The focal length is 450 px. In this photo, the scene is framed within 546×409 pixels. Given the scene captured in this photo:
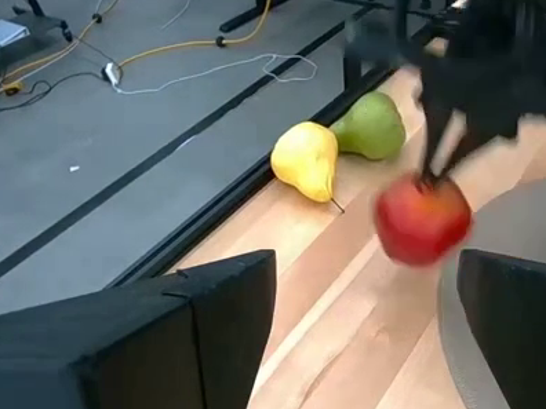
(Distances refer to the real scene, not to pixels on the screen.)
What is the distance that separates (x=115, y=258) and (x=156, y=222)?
20.8 cm

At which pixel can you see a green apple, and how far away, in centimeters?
[367, 127], 54.4 centimeters

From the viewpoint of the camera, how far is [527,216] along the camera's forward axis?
1.567ft

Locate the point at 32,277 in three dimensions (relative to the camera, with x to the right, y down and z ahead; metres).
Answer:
(-0.848, 0.260, 1.697)

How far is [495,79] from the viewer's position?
24.2 cm

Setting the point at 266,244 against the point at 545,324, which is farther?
the point at 266,244

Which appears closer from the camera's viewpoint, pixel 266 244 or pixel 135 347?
pixel 135 347

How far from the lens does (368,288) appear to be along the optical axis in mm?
446

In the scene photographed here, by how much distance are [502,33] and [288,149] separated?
30.1 cm

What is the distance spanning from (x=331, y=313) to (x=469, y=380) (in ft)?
0.448

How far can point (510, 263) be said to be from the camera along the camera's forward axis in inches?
3.16

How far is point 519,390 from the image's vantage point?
7.6 centimetres

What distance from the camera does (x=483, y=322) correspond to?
0.089 metres

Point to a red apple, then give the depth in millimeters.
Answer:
(423, 218), 321 millimeters

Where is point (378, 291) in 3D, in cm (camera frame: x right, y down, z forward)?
(10.7, 8.7, 44.1)

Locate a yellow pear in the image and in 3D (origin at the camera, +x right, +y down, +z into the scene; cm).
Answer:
(305, 159), at (3.8, -5.1, 50.5)

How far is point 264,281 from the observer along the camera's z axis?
96 millimetres

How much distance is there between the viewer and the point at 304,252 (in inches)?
19.38

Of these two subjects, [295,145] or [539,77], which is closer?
[539,77]

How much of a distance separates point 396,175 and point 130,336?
0.556 m
